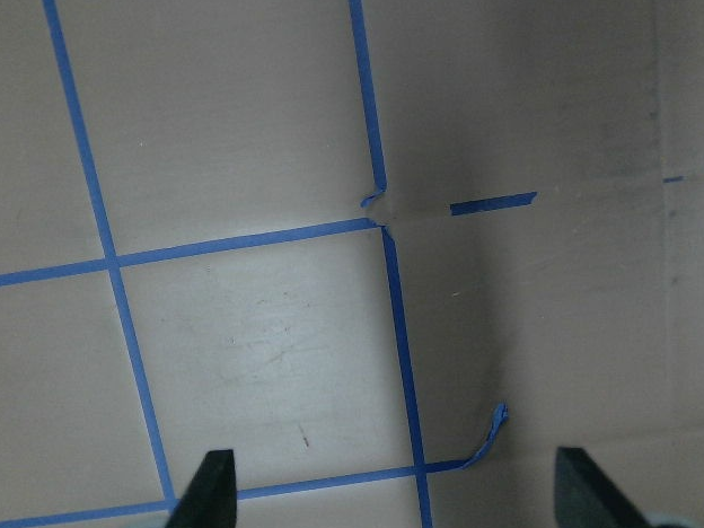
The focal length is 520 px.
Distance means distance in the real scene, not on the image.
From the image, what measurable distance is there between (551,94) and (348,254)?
216 millimetres

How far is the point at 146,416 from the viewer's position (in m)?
0.49

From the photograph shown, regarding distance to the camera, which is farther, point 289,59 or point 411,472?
point 411,472

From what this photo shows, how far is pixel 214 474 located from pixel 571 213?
15.79 inches

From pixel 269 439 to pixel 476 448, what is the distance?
19.6 centimetres

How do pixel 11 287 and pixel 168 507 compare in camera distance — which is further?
pixel 168 507

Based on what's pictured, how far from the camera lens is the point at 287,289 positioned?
464 millimetres

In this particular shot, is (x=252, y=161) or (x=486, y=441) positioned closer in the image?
(x=252, y=161)

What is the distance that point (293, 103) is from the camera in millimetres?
432

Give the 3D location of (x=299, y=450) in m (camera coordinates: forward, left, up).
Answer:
(0.495, 0.050, -0.177)

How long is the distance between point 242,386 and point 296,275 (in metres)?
0.12

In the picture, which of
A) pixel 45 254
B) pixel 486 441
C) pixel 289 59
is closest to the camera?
pixel 289 59

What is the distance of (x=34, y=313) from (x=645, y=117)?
0.56 metres

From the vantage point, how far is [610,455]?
1.618 ft

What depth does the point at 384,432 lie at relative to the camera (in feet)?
1.61

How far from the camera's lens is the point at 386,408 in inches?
19.13

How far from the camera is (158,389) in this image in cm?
48.4

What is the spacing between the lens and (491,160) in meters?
0.44

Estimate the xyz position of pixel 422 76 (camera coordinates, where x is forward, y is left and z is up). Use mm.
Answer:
(427, -58, 154)

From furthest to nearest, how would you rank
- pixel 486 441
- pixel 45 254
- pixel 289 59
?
pixel 486 441, pixel 45 254, pixel 289 59

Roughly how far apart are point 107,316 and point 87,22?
9.72 inches

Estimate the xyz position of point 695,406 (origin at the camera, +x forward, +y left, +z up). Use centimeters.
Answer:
(48.3, -32.2, -13.4)

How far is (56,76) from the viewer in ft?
1.41
